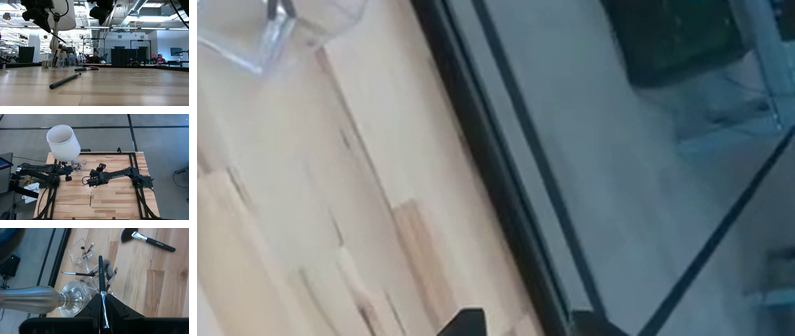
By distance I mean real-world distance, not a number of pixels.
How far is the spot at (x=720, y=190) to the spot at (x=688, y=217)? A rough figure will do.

2 feet

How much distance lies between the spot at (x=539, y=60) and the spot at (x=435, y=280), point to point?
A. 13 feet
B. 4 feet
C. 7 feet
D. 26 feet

C

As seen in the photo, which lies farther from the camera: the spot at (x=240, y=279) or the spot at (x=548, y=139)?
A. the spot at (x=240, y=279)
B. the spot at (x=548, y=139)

B

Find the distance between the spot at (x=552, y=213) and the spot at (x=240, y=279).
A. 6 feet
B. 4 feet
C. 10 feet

A

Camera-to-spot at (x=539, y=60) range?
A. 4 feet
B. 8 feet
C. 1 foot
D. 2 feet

B

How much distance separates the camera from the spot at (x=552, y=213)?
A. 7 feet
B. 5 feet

A

